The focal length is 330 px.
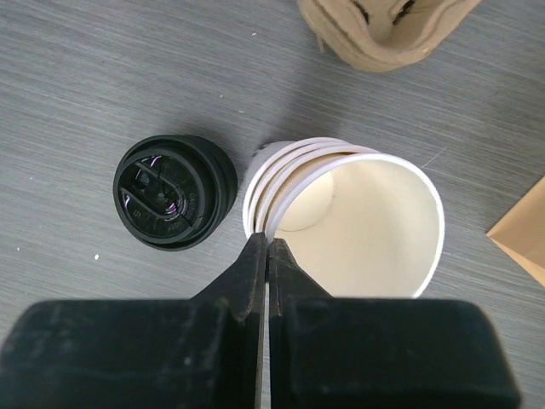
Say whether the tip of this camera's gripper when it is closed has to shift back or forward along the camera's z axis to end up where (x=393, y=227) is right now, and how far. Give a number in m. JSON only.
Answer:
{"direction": "forward", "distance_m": 0.027}

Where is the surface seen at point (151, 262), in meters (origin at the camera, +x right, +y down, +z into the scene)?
(-0.124, 0.058, 0.335)

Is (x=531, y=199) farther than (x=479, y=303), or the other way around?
(x=479, y=303)

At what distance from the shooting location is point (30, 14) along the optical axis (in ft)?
0.91

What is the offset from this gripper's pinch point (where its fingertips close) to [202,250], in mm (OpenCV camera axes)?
(-68, 28, 181)

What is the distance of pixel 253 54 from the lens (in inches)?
11.12

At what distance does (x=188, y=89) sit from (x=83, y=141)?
0.11 meters

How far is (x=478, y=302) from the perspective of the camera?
0.34 metres

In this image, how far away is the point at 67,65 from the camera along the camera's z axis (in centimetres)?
28.8

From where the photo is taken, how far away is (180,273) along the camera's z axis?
338 millimetres

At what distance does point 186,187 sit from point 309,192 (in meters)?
0.09

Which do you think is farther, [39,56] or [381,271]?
[39,56]

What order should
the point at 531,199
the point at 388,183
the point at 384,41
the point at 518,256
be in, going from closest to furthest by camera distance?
the point at 388,183, the point at 384,41, the point at 518,256, the point at 531,199

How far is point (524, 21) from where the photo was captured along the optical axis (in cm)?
27.1

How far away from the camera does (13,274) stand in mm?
343

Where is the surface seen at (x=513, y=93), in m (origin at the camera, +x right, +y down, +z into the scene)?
(0.207, -0.096, 0.285)

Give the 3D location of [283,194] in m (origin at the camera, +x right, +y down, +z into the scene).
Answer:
(0.004, -0.004, 0.139)

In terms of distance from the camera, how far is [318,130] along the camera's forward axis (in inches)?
11.71

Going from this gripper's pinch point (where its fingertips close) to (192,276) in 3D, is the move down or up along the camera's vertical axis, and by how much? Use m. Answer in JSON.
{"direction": "down", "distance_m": 0.056}

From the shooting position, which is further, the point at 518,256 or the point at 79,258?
the point at 79,258

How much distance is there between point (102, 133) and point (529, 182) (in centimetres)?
39.5

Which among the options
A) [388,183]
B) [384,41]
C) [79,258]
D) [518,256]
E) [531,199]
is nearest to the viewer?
[388,183]

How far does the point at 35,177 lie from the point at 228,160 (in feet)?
0.62

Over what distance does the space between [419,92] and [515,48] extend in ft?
0.28

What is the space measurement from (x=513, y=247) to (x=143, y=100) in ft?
1.14

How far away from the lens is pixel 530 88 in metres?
0.28

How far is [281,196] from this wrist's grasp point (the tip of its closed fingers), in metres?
0.02
